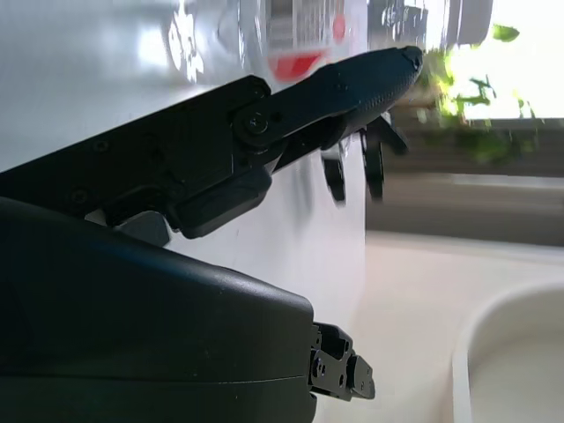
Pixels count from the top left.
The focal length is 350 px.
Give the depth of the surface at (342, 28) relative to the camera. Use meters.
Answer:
0.175 m.
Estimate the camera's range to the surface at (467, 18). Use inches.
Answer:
6.4 in.
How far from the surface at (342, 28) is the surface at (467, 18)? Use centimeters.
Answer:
5.9 cm.
